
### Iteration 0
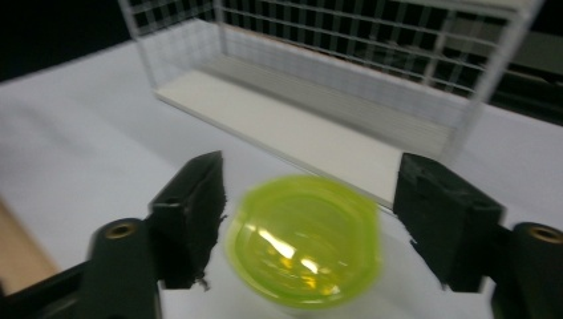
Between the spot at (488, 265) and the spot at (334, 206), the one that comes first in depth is the spot at (488, 265).
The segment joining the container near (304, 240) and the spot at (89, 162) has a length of 286 millimeters.
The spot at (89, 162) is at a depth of 341 millimeters.
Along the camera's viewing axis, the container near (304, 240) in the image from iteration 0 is 201 millimeters out.

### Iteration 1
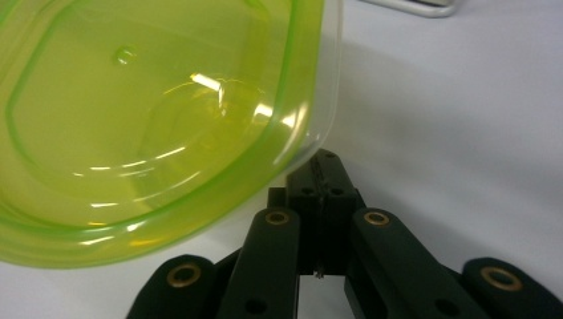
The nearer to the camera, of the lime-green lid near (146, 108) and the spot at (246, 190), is the spot at (246, 190).
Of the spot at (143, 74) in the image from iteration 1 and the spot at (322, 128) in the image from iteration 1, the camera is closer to the spot at (322, 128) in the image from iteration 1.
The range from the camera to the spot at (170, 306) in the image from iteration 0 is 223 millimeters.
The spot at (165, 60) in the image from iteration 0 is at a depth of 534 millimeters.
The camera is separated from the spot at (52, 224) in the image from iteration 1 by 116 millimeters.
